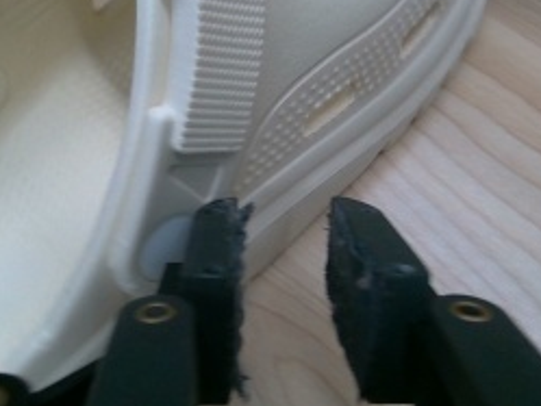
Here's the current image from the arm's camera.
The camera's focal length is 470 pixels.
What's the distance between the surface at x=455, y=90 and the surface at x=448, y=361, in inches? Around 4.6 in.
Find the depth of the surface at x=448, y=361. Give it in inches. Around 2.5 in.
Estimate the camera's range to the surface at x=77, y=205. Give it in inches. Around 6.5 in.
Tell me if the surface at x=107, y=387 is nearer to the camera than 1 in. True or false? False.
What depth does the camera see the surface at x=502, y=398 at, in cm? Around 5.4 cm.
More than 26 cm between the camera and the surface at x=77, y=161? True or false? False.
